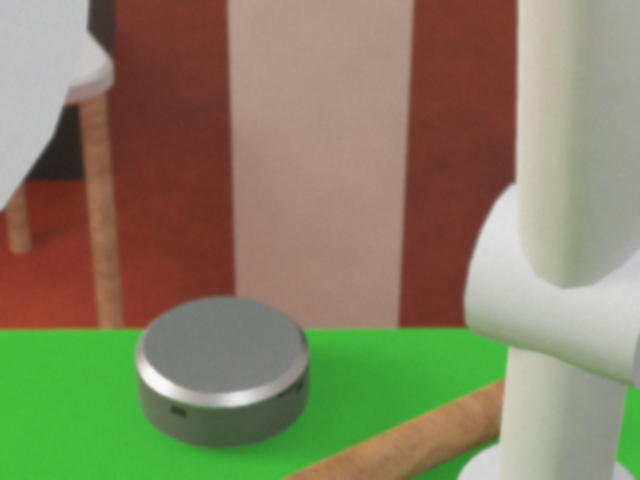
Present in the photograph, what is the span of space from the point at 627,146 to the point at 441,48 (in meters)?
2.143

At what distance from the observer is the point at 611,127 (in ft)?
1.688

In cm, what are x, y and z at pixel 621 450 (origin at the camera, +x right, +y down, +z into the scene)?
(14.5, 10.1, 73.7)

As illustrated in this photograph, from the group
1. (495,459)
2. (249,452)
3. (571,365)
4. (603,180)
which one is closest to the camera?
(603,180)

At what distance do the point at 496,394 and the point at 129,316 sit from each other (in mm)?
1311

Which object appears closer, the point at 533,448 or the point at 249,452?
the point at 533,448

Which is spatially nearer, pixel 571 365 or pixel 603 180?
pixel 603 180

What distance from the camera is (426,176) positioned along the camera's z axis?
229.3cm

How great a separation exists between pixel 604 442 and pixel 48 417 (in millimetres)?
283

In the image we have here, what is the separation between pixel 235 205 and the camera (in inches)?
69.09

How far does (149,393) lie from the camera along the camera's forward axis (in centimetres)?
73.0

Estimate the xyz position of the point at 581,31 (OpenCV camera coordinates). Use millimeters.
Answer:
(83, -67, 488)

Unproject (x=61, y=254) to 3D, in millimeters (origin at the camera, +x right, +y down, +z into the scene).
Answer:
(-357, 20, 2115)

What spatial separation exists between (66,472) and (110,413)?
4.5 centimetres

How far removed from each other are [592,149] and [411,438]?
227 millimetres

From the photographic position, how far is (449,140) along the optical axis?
238.2 cm

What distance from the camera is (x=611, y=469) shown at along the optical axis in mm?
638

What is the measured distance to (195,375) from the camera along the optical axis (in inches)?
28.57

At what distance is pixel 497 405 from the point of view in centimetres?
72.7

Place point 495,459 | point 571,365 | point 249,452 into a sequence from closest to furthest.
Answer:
point 571,365
point 495,459
point 249,452

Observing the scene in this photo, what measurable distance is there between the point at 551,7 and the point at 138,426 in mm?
348

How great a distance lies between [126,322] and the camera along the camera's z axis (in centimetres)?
198.8

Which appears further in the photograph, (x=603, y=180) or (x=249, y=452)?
(x=249, y=452)
